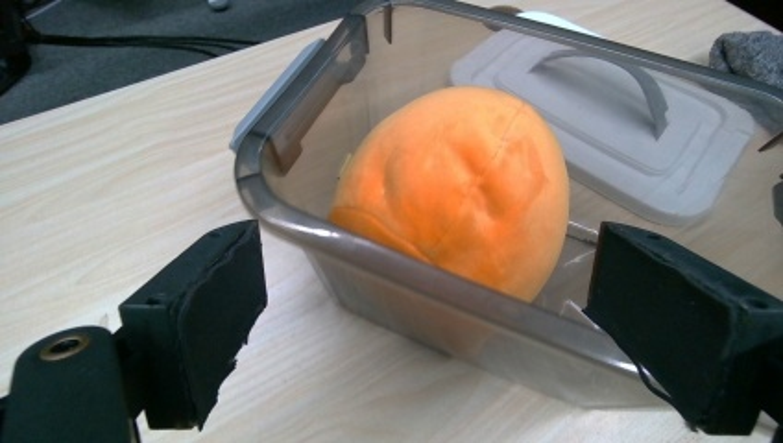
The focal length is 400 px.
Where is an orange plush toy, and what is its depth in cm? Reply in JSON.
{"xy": [453, 189], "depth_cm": 18.2}
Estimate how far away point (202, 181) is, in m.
0.310
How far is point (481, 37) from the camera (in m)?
0.222
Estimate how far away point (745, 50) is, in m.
0.353
